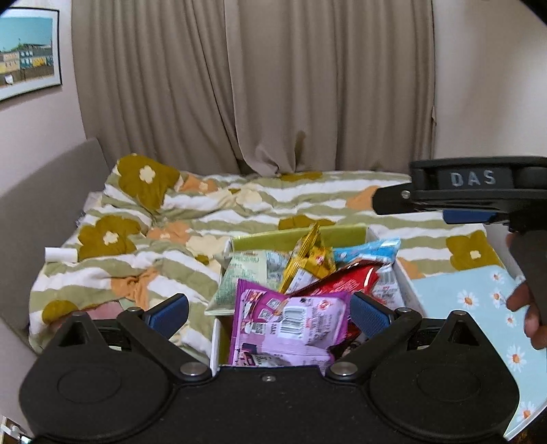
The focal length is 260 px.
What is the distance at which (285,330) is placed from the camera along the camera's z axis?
19.4 cm

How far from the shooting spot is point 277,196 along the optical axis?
3.871ft

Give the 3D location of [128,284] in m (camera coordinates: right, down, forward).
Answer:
(-0.438, 0.147, 0.697)

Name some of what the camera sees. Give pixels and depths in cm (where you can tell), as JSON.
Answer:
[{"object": "green inner wall", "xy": [297, 236]}, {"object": "small white roll", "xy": [60, 254], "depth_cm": 67.1}, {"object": "red packet", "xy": [345, 282], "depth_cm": 24.3}, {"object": "gold packet", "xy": [309, 258], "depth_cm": 28.3}, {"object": "pale green packet", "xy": [244, 273], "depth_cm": 27.7}, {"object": "purple packet", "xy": [291, 324], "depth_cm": 19.7}]

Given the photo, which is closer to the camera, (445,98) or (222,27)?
(222,27)

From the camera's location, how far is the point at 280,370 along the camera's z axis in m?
0.06

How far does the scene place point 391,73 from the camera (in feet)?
3.69

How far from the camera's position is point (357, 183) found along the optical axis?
1.19 meters

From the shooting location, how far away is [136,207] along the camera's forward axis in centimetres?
103.8

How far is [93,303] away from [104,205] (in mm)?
595

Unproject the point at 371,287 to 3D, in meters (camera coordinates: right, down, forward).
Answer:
(0.104, 0.050, 0.239)

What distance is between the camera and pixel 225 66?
3.546ft

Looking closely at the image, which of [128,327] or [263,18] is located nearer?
[128,327]

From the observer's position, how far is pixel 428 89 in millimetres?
1134

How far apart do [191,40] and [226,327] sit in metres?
1.40

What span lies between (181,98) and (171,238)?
0.82 m

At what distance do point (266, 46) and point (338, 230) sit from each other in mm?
1153
